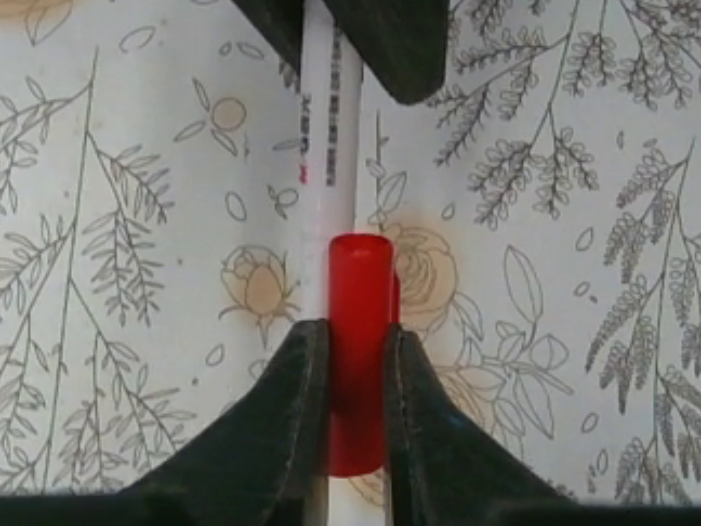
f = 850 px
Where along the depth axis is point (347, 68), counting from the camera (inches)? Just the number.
5.4
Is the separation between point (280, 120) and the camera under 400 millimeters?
yep
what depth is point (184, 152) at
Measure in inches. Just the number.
9.0
